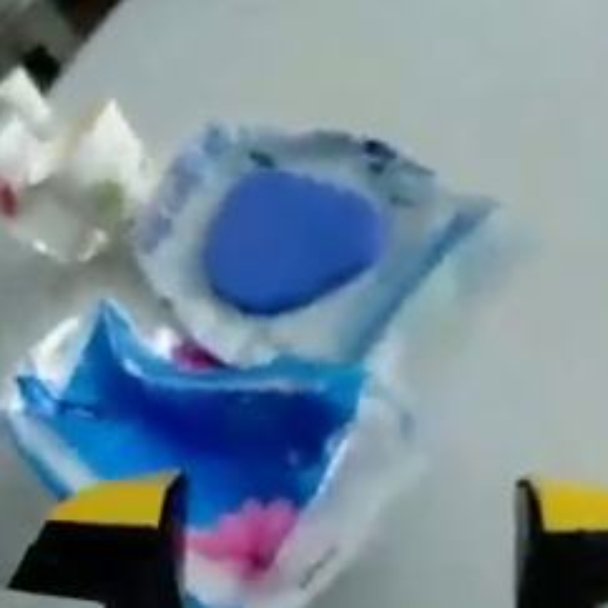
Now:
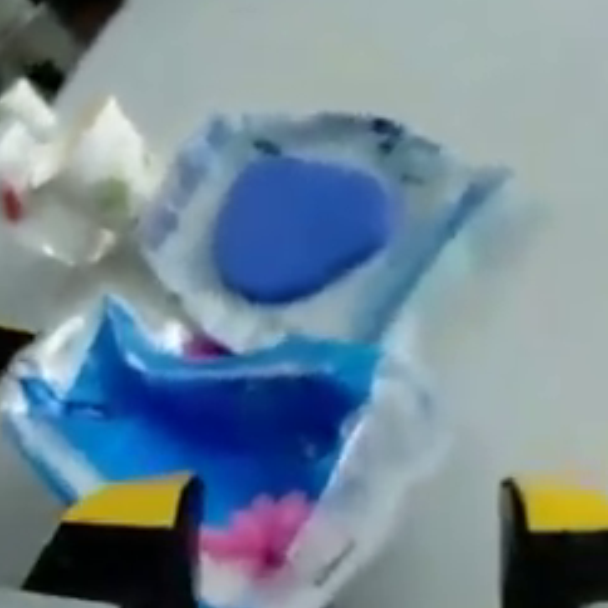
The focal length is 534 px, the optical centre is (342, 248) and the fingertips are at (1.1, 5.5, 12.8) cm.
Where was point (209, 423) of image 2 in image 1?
[204, 430]
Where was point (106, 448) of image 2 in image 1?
[99, 448]
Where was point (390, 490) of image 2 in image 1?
[372, 502]
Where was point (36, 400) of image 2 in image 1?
[31, 399]
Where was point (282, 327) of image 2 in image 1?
[273, 341]
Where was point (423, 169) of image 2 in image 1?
[412, 192]
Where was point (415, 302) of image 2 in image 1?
[400, 324]
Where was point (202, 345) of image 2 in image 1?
[192, 352]
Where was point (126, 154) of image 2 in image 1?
[124, 159]
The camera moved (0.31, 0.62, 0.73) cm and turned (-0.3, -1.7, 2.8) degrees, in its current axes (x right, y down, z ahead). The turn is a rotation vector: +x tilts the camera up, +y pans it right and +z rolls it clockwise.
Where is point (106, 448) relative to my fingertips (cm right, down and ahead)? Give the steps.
Same point in image 1: (99, 448)
Lens distortion: large, but it mostly cancels out here
Without the rotation = (99, 448) rotated by (0.3, 1.7, -2.8) degrees = (128, 453)
Parallax in x = 128 - 106 = 22 px
Pixels from centre = 128 - 342 = -214 px
Depth = (focal length · move right - pixels from centre · move ahead) / parallax = (534 · 0.31 - (-214) · 0.73) / 22 = (165.54 - (-156.22)) / 22 = 321.76 / 22 = 14.6 cm
Right of the camera ≈ -7.3 cm
Down from the camera ≈ 6.2 cm
Offset = (right, down, depth) - fingertips = (-7.3, 6.2, 14.6) - (1.1, 5.5, 12.8) = (-8.4, 0.7, 1.8) cm
Between the fingers? no
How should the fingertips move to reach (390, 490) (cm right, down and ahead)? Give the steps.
Same point in image 1: (372, 502)
Lens distortion: large, but it mostly cancels out here
Without the rotation = (372, 502) rotated by (0.3, 1.7, -2.8) degrees = (400, 497)
Parallax in x = 400 - 390 = 10 px
Pixels from centre = 400 - 342 = 58 px
Depth = (focal length · move right - pixels from centre · move ahead) / parallax = (534 · 0.31 - 58 · 0.73) / 10 = (165.54 - 42.34) / 10 = 123.2 / 10 = 12.3 cm
Right of the camera ≈ 1.2 cm
Down from the camera ≈ 6.1 cm
Offset = (right, down, depth) - fingertips = (1.2, 6.1, 12.3) - (1.1, 5.5, 12.8) = (0.1, 0.6, -0.5) cm
Between the fingers? yes
